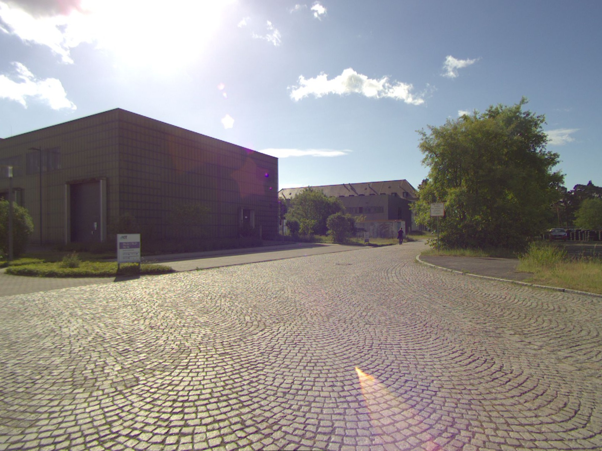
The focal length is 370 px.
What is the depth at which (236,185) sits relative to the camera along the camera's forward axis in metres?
40.5

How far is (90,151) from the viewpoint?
2939 centimetres

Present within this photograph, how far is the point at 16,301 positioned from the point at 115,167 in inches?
886

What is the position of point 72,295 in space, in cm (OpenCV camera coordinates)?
(-517, 154, 828)

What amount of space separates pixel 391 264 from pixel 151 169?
22846 millimetres

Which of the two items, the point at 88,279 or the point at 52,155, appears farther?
the point at 52,155

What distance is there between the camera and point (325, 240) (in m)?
37.8

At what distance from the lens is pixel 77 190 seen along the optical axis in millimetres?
30626

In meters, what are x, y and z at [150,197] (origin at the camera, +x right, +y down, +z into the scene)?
(-12.49, -2.26, 30.43)

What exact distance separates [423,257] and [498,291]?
8.92 meters

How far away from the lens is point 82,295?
846cm

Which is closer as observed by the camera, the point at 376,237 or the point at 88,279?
the point at 88,279

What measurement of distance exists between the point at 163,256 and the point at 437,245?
16069 millimetres

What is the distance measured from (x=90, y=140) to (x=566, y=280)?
3175 cm

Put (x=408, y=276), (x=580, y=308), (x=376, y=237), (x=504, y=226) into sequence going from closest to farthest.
(x=580, y=308), (x=408, y=276), (x=504, y=226), (x=376, y=237)

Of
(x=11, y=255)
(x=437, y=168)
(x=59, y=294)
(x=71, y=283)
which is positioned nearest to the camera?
(x=59, y=294)

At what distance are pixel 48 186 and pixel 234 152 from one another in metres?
17.6

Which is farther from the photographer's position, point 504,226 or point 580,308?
point 504,226

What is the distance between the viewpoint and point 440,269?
1377 cm

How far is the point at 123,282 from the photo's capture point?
10.6 metres

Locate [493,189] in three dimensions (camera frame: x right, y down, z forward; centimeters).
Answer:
(1176, -208, 2292)

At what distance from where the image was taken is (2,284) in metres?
9.94

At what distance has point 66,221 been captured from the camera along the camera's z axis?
100 ft
